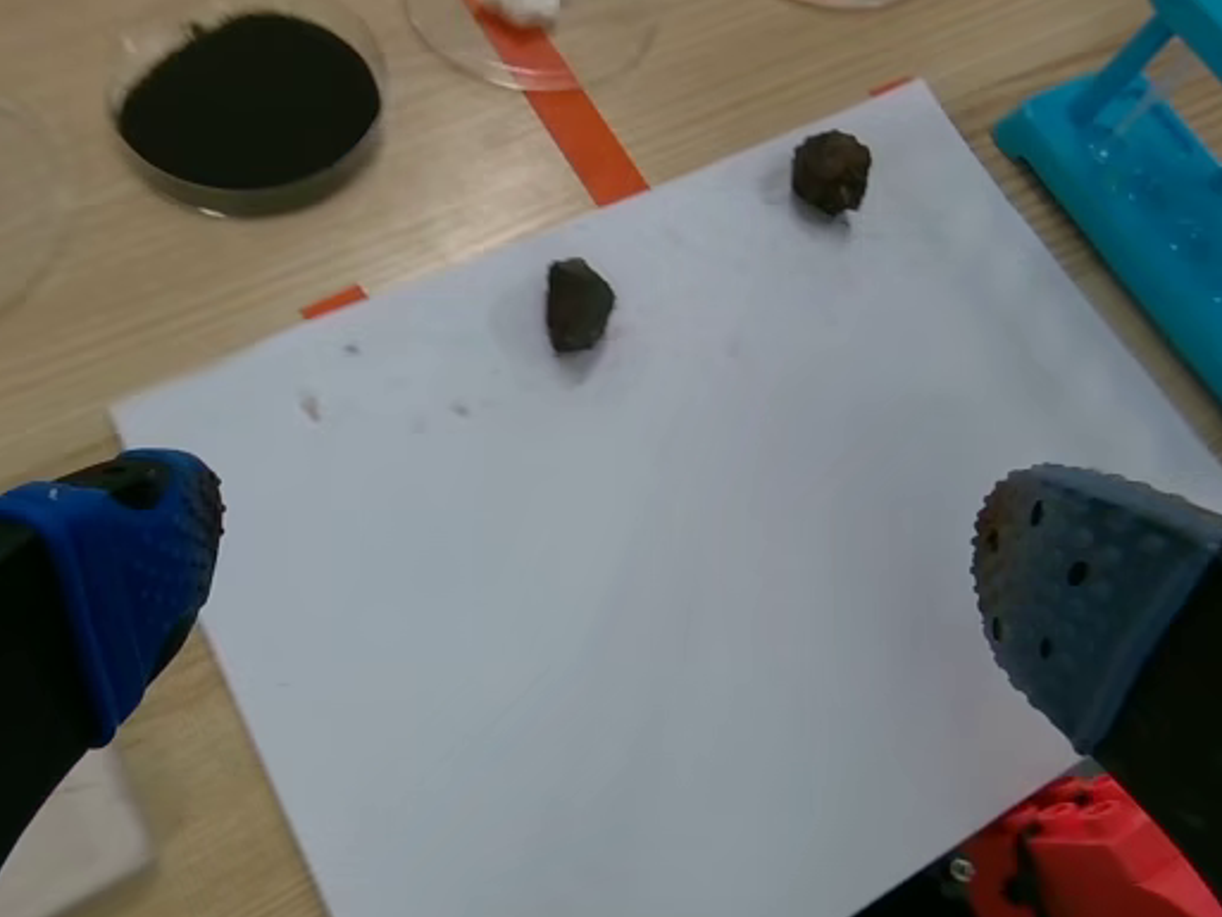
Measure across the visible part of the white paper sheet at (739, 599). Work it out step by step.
True size ≈ 21.1 cm
Edges: (576, 222), (870, 900)
Size in pixels = √((870 - 576)² + (900 - 222)²) = 739 px
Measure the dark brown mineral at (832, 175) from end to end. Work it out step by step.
True size ≈ 2.6 cm
Edges: (832, 132), (832, 215)
Size in pixels = 215 - 132 = 83 px
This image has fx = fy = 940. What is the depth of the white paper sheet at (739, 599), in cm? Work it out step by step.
Depth = focal length × true size / size in pixels = 940 × 21.1 / 739 = 26.8 cm
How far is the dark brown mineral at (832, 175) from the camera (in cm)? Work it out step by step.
Depth = focal length × true size / size in pixels = 940 × 2.6 / 83 = 29.4 cm
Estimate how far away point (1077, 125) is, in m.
0.316
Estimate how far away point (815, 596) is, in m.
0.262
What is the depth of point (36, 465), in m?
0.253
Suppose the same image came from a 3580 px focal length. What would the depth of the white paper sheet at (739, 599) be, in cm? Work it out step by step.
Depth = focal length × true size / size in pixels = 3580 × 21.1 / 739 = 102.2 cm
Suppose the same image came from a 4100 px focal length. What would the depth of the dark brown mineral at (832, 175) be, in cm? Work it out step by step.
Depth = focal length × true size / size in pixels = 4100 × 2.6 / 83 = 128.4 cm
